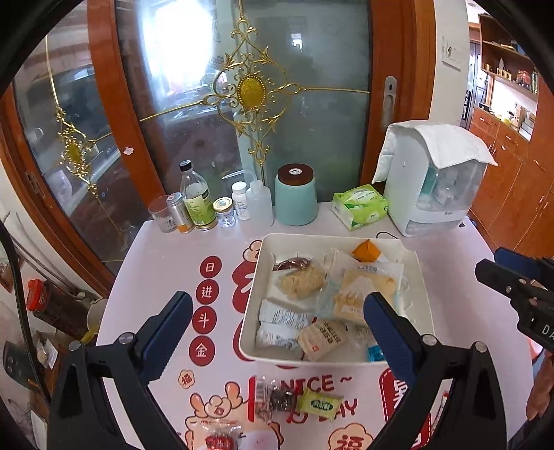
what depth is the dark snack packet located at [277, 398] at
I'd say 27.2 cm.
what depth is point [225, 186] at
I'd say 59.2 cm.
what depth is point [297, 232] at
I'd say 54.5 cm.
what depth is point [377, 73] at
I'd say 36.1 cm.
what depth is point [286, 174] at
I'd say 49.2 cm.
what depth is point [351, 221] at
I'd say 50.5 cm.
Pick the nearer of point [309, 264] and point [368, 268].
The closer one is point [368, 268].
